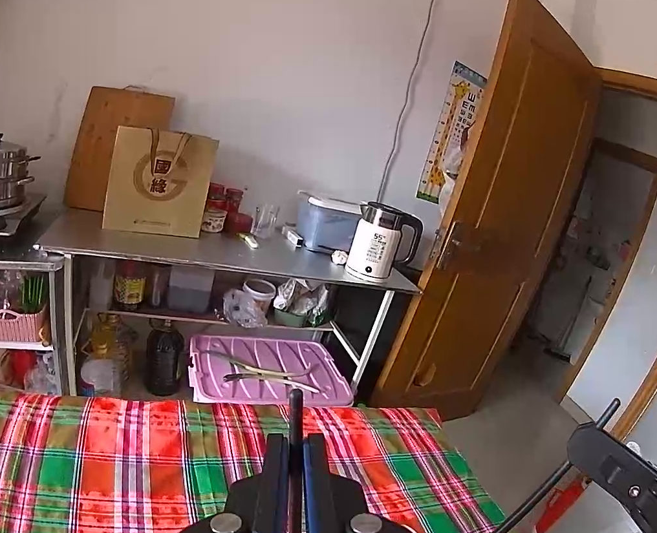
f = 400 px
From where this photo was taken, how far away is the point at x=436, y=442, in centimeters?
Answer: about 61.2cm
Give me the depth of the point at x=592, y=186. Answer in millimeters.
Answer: about 3029mm
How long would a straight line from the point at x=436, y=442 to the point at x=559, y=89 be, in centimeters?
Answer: about 148.2cm
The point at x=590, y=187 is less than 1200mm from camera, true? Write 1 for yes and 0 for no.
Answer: 0
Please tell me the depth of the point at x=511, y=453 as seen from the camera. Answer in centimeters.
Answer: about 182.6cm
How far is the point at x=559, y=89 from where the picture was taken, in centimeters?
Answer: about 131.8cm
